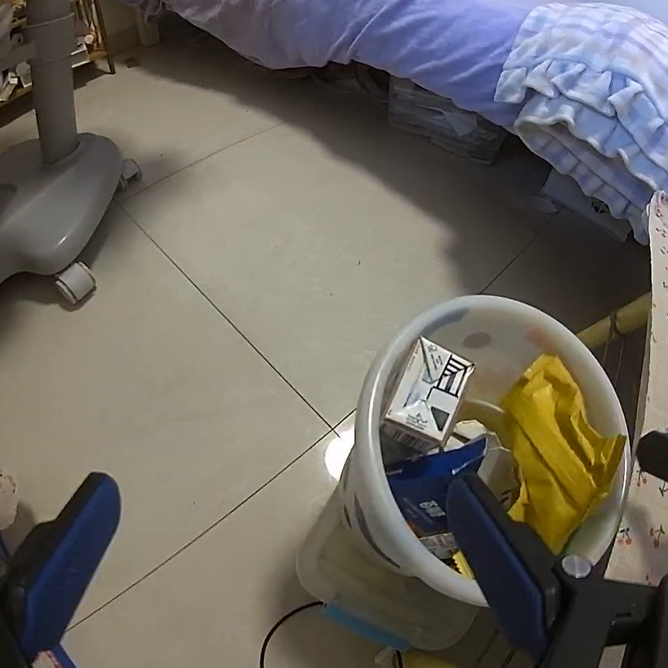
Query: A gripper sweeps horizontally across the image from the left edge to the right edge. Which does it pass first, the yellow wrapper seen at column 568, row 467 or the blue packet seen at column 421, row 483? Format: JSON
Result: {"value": "the blue packet"}
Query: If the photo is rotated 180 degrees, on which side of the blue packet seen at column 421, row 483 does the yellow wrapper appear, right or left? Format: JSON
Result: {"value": "left"}
